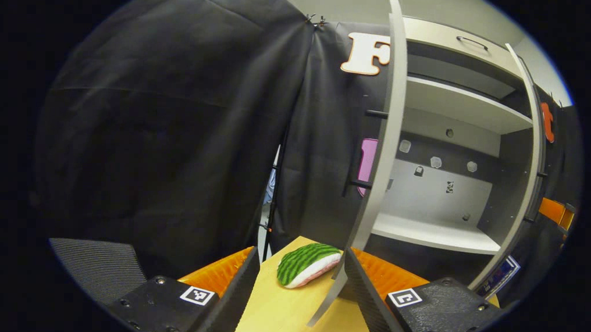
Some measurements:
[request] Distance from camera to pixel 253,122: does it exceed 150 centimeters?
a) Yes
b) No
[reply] b) No
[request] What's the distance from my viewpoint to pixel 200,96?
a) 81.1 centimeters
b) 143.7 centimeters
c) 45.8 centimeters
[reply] c) 45.8 centimeters
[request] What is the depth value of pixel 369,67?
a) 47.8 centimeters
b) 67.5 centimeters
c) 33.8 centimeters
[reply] b) 67.5 centimeters
